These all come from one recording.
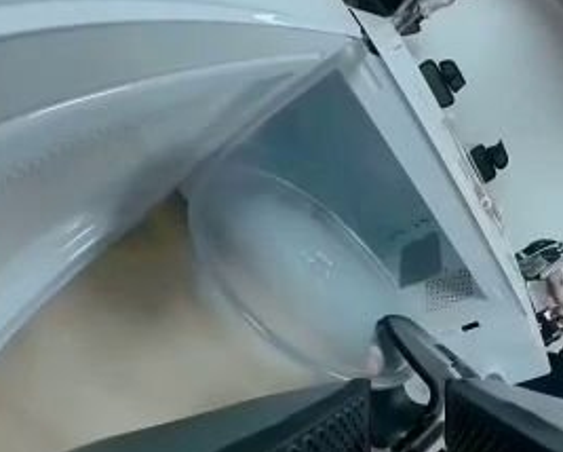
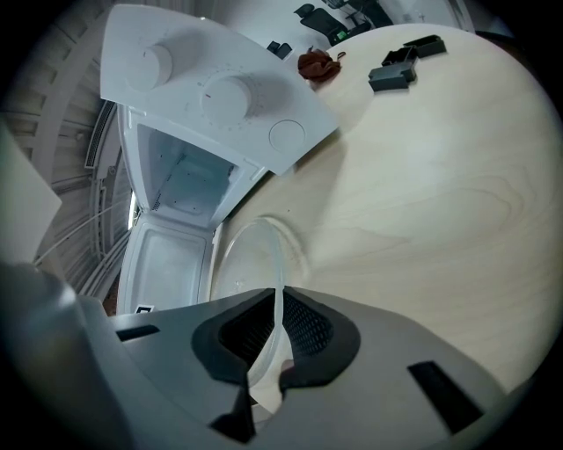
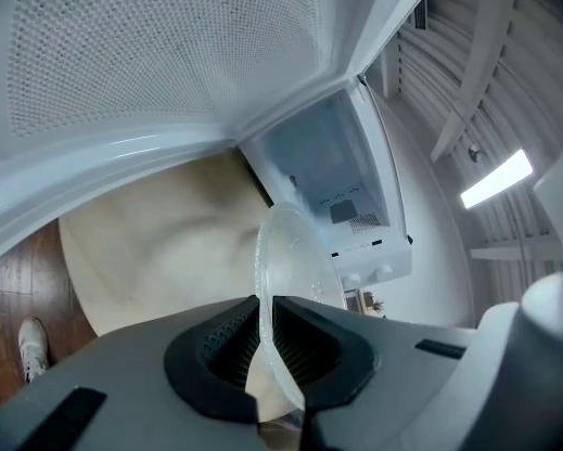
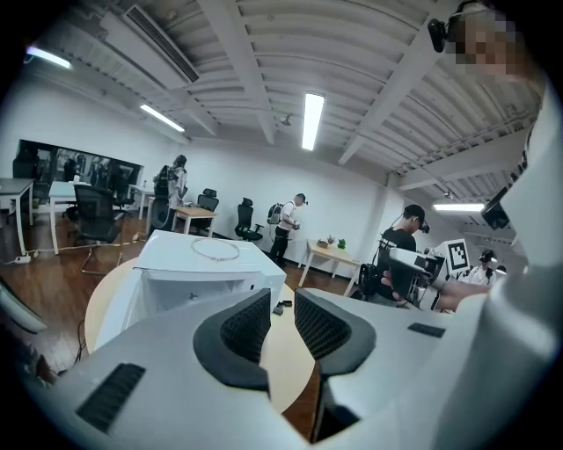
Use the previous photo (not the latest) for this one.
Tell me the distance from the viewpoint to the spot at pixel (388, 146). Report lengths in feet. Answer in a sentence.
It's 0.8 ft away.
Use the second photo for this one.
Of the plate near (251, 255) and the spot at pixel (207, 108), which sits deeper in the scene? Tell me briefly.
The plate near (251, 255), by depth.
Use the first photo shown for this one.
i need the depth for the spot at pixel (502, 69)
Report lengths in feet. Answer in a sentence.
Its depth is about 8.3 ft.
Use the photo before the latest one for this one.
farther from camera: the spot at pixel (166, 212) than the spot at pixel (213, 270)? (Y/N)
N.
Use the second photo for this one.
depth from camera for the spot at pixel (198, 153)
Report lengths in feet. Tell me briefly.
Roughly 1.3 ft.
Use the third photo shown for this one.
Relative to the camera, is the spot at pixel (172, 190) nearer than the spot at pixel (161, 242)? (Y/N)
N.
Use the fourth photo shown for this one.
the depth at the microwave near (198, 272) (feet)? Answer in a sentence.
I'd say 1.0 ft.
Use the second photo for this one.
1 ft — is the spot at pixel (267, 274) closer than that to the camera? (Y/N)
Y.
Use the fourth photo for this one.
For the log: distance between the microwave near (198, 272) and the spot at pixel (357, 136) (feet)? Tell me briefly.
8.4 ft or so.
